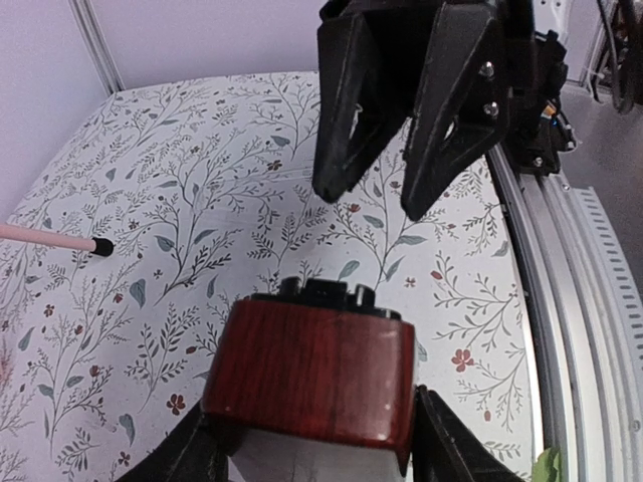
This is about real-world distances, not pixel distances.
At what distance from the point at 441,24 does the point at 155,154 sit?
0.440 metres

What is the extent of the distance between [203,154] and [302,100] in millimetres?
172

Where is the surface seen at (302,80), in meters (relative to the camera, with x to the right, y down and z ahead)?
(-0.026, -0.260, 0.531)

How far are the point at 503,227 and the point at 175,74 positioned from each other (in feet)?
2.217

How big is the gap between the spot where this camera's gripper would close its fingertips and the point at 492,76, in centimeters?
13.6

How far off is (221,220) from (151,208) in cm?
10.1

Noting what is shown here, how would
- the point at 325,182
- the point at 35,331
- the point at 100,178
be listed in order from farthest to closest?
the point at 100,178
the point at 35,331
the point at 325,182

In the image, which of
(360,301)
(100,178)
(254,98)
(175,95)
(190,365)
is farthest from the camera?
(175,95)

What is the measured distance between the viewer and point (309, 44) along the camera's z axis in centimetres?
56.2

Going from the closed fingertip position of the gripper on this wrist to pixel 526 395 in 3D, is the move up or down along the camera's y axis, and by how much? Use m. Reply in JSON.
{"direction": "down", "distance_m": 0.071}

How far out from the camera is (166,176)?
406 mm

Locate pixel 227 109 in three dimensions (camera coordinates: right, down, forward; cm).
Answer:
(-14.1, -19.6, 49.4)

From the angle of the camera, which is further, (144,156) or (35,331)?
(144,156)

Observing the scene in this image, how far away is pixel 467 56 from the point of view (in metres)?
0.097

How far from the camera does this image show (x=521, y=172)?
1.177ft

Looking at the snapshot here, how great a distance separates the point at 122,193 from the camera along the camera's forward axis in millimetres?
396

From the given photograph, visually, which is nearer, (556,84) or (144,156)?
(556,84)

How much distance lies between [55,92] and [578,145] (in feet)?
2.958

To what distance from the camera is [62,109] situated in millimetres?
511

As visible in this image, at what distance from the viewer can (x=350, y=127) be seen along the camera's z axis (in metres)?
0.121

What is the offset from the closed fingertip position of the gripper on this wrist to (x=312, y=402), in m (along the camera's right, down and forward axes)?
(-0.001, -0.025, -0.042)

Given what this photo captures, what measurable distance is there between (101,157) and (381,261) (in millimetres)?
454

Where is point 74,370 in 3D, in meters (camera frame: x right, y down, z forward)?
(-0.230, 0.126, 0.250)

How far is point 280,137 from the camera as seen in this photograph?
432 millimetres

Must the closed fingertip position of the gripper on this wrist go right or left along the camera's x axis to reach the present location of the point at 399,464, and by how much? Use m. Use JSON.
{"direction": "right", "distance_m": 0.016}

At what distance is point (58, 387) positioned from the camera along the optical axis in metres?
0.239

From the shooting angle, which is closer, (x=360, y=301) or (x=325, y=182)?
(x=360, y=301)
